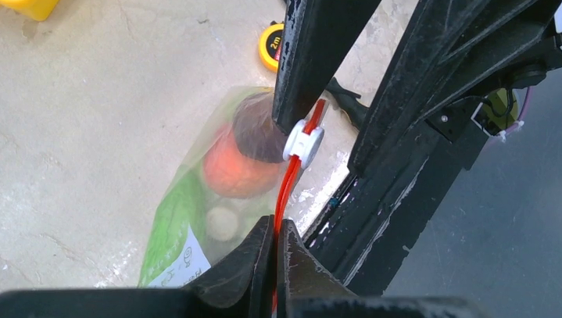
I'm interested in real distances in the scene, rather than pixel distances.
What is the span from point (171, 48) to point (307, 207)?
0.806ft

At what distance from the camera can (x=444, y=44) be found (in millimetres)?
83

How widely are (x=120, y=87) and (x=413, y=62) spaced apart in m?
0.365

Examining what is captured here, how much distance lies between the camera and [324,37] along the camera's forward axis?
104 mm

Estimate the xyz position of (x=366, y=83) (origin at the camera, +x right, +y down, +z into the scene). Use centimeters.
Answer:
(11.5, -10.1, 45.0)

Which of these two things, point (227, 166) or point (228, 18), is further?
point (228, 18)

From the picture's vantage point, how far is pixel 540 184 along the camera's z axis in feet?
1.598

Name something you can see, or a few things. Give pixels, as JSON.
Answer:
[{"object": "orange-red zipper", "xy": [291, 178]}]

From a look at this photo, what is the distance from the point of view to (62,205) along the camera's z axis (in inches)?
13.74

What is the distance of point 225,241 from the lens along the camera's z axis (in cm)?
37.5

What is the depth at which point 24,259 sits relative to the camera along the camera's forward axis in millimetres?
335

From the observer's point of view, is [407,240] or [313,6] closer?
[313,6]

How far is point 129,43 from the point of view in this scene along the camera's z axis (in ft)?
1.269

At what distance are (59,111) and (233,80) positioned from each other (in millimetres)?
187

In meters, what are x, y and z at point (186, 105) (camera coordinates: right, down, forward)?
(-0.108, -0.061, 0.392)

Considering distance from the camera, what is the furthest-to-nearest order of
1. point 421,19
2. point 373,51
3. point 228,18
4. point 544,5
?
point 373,51 → point 228,18 → point 544,5 → point 421,19

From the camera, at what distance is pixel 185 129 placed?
388mm

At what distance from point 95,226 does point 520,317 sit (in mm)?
556
